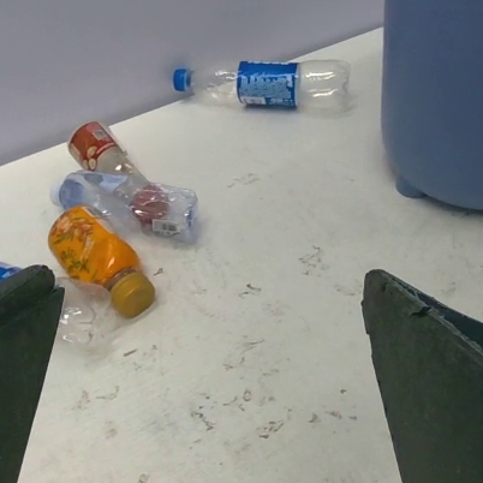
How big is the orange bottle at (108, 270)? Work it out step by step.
Actual span ≈ 12.1 cm
Edge pixels: (59, 219), (146, 309)
Span in pixels = sqrt((146 - 59)^2 + (309 - 219)^2) = 125 px
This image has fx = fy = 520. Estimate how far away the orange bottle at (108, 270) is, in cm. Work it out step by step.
Depth = focal length * actual span / span in pixels = 520 * 12.1 / 125 = 50.3 cm
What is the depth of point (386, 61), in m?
0.491
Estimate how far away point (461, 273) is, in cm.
47.8
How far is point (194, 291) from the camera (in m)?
0.499
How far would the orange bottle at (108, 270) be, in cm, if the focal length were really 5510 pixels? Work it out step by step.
Depth = focal length * actual span / span in pixels = 5510 * 12.1 / 125 = 533.4 cm
